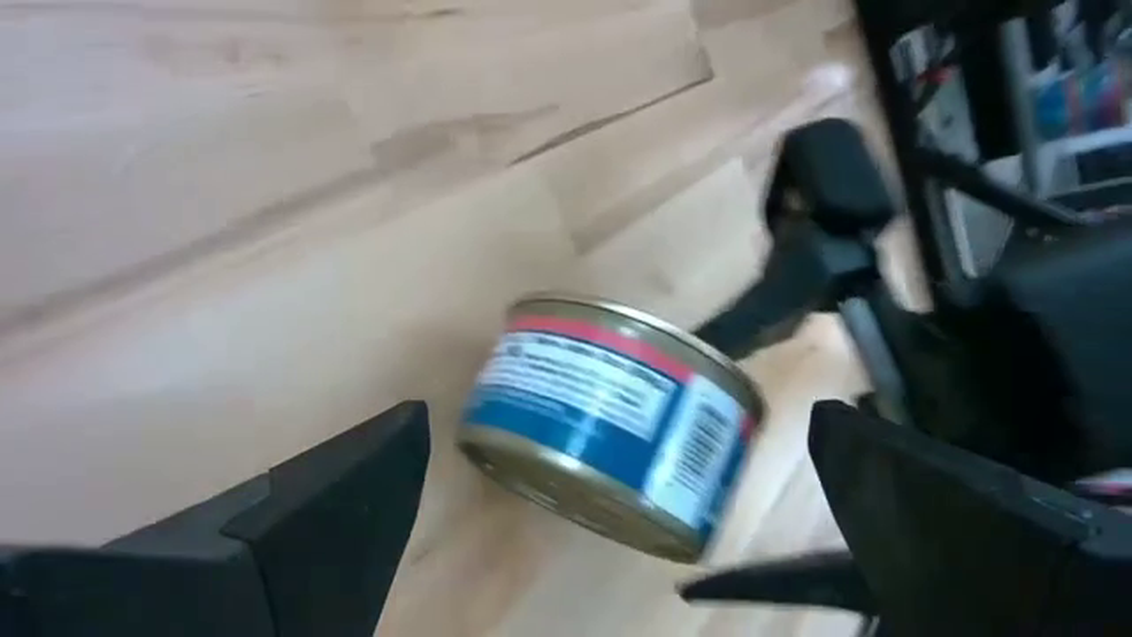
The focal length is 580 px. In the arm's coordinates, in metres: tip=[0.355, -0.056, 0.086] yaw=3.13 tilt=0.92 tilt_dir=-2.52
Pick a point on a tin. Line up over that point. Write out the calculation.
Tin: pixel (609, 425)
Spot straight below the gripper: (481, 420)
Gap right in the image ≈ 0.018 m
Gap up in the image ≈ -0.001 m
Image right, in the arm's axes = (cos(yaw), sin(yaw)) = (cos(3.13), sin(3.13)) = (-1.000, 0.012)
Image up, in the arm's axes = (-sin(yaw), cos(yaw)) = (-0.012, -1.000)
Move = gap right × image right + gap up × image up = 0.018 × (-1.000, 0.012) + (-0.001) × (-0.012, -1.000) = (-0.018, 0.001) m
Goal = tip + move = (0.355, -0.056) + (-0.018, 0.001) = (0.337, -0.055) m
Length of the move = √((-0.018)² + 0.001²) = 0.018 m
Lined up before moving (within 0.02 m)? 0.018 < 0.02, so yes
